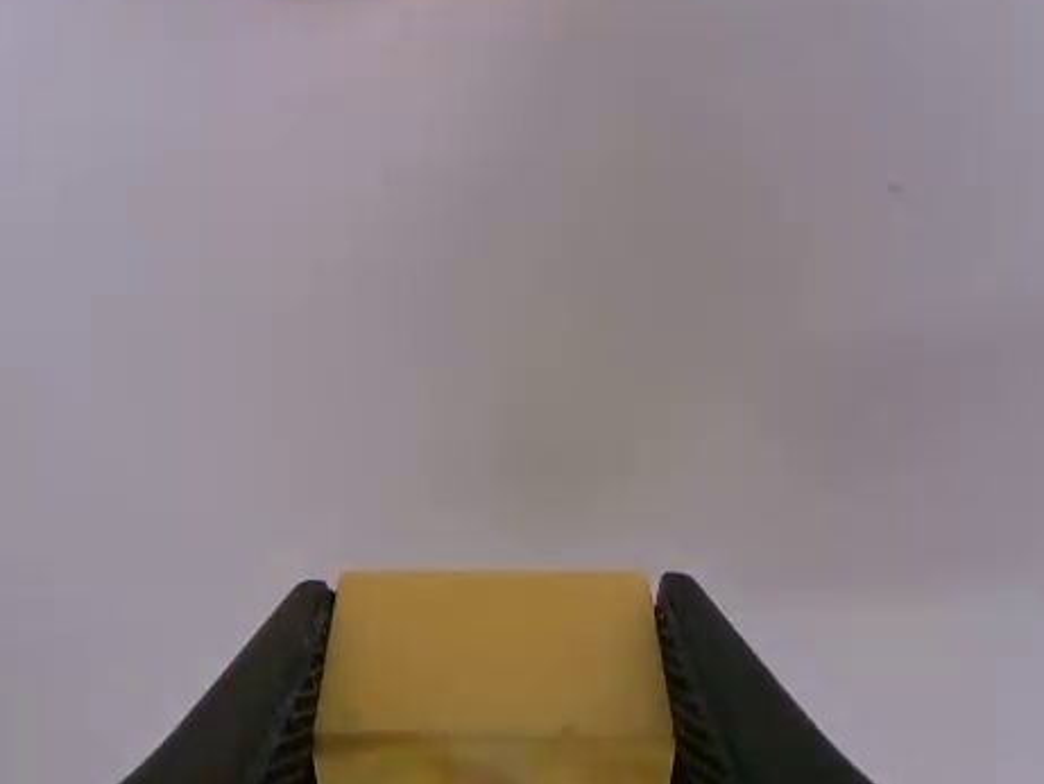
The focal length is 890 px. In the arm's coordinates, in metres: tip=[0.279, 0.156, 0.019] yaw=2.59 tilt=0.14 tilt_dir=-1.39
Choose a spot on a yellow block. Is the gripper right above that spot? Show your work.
Yellow block: at (490, 669)
Spot straight below the gripper: (498, 630)
Gap right in the image ≈ 0.001 m
Gap up in the image ≈ 0.006 m, ignoring height (the point only appears below the landing spot because of the viewpoint)
Image right, in the arm's axes = (cos(yaw), sin(yaw)) = (cos(2.59), sin(2.59)) = (-0.852, 0.524)
Image up, in the arm's axes = (-sin(yaw), cos(yaw)) = (-0.524, -0.852)
Move = gap right · image right + gap up · image up = 0.001 · (-0.852, 0.524) + 0.006 · (-0.524, -0.852) = (-0.004, -0.005) m
Goal = tip + move = (0.279, 0.156) + (-0.004, -0.005) = (0.275, 0.151) m
Distance to move = √((-0.004)² + (-0.005)²) = 0.006 m
Lined up (within 0.02 m)? 0.006 < 0.02, so yes
